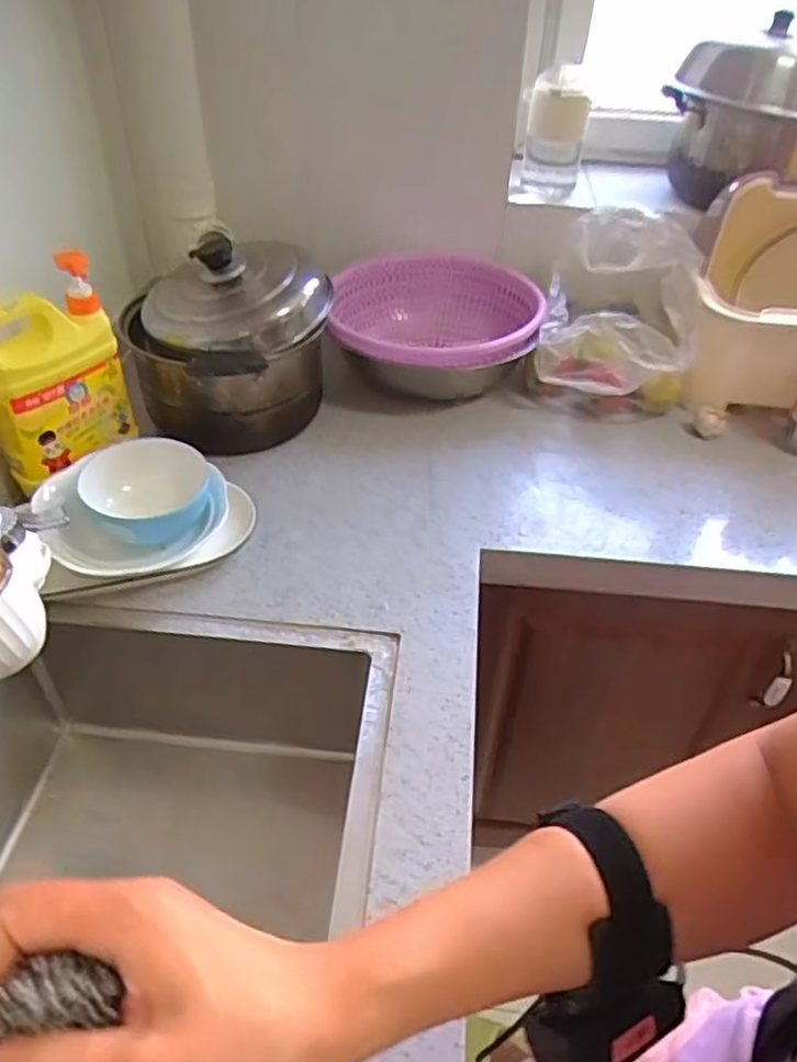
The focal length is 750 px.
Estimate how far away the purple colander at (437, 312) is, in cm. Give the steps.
Edge pixels: (329, 313), (544, 312)
Actual size ≈ 30.5 cm
Size in pixels = √((544 - 329)² + (313 - 312)²) = 215 px
Distance = focal length × actual size / size in pixels = 750 × 30.5 / 215 = 106.4 cm
